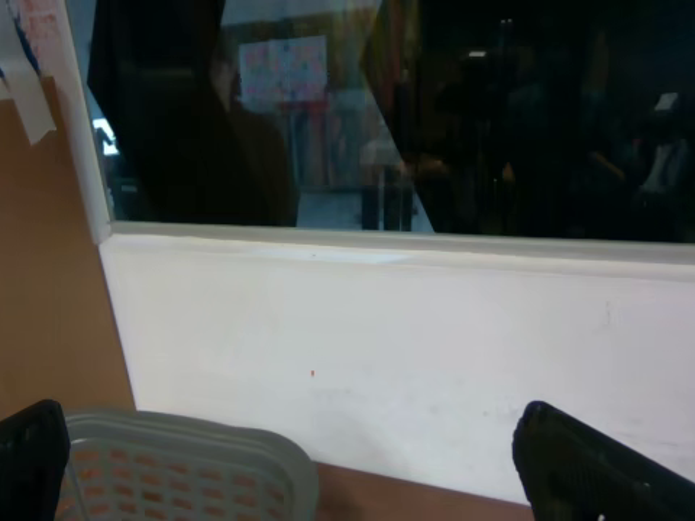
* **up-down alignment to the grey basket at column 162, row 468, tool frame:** Down: 31.0 centimeters.
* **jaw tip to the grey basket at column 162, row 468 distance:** 41.6 centimeters.
